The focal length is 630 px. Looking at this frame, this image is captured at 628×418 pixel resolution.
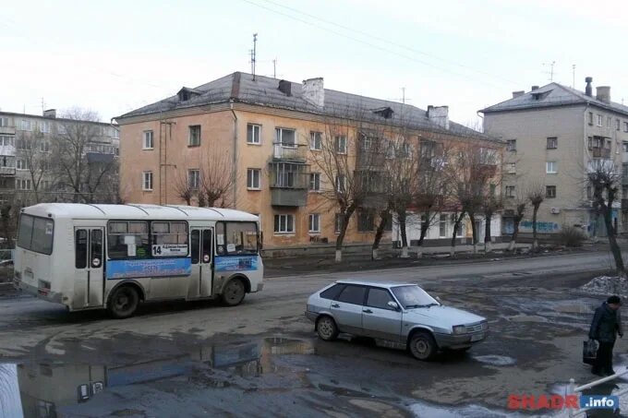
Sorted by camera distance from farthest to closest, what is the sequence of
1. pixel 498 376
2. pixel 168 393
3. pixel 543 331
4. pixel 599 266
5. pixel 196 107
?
pixel 196 107
pixel 599 266
pixel 543 331
pixel 498 376
pixel 168 393

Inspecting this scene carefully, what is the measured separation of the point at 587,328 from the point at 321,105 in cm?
3304

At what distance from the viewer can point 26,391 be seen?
8.98 meters

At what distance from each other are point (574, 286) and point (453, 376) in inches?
689

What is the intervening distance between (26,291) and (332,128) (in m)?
25.0

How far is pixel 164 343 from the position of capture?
12.8m

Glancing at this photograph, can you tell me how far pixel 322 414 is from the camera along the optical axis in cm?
834

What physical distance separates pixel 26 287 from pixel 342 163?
25.5 meters

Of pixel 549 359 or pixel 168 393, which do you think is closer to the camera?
pixel 168 393

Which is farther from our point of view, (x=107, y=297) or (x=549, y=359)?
(x=107, y=297)

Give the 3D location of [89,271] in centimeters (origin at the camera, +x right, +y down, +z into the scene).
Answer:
(-546, 153, 1520)

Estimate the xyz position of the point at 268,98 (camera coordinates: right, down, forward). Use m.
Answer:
(-3.22, -7.80, 44.06)

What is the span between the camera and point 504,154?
2458 inches

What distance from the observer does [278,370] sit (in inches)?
425

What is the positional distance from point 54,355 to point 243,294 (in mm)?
7846

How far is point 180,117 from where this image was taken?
44.3 meters

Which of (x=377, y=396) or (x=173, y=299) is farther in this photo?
(x=173, y=299)

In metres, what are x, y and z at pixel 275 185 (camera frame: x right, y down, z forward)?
(-2.64, -1.59, 43.09)

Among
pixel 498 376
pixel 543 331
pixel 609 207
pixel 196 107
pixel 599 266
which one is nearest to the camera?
pixel 498 376

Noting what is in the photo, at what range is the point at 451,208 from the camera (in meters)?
43.4

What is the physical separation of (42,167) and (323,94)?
39474 millimetres

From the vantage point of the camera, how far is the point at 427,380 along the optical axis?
10414mm

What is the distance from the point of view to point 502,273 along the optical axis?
31703 millimetres
